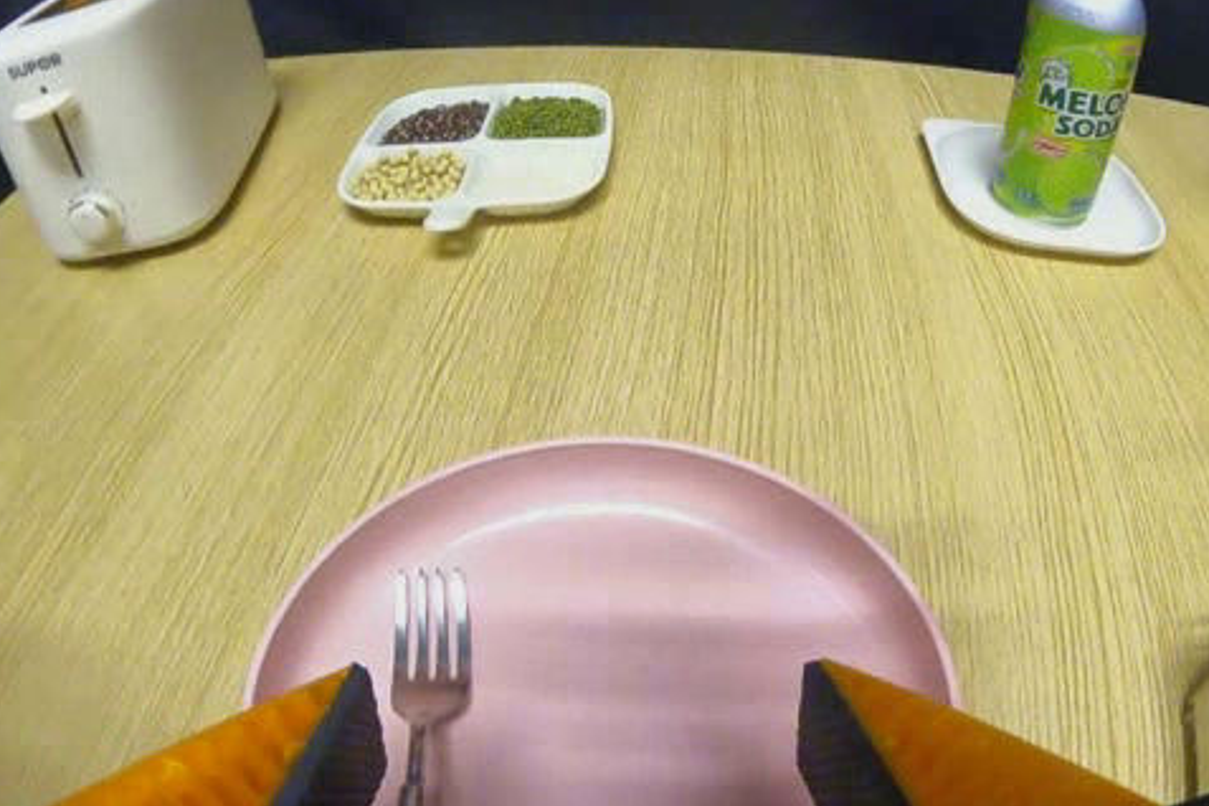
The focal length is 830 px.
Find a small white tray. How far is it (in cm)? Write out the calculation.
Pixel: (528, 176)
Edges: (341, 168), (609, 145)
Span in the image = sqrt((609 - 341)**2 + (168 - 145)**2) = 269 px
Real span ~ 16.0 cm
Distance = focal length * real span / span in the image = 830 * 16.0 / 269 = 49.4 cm
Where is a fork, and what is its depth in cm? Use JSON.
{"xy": [427, 619], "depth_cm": 24.6}
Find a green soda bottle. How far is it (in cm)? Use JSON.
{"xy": [1081, 57], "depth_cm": 32.4}
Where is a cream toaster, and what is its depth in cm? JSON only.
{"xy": [122, 87], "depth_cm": 35.7}
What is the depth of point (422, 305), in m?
0.386
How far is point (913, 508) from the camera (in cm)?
27.7
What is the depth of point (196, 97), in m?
0.407
